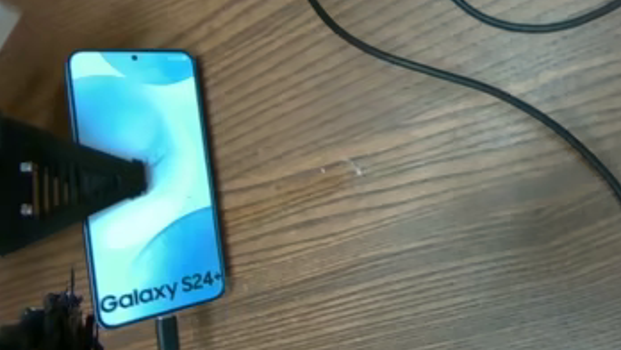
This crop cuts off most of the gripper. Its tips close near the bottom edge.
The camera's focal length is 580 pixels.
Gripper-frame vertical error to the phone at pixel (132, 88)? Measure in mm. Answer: down 57
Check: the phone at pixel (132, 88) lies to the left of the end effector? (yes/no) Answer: Yes.
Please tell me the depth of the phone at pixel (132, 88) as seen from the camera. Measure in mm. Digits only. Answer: 359
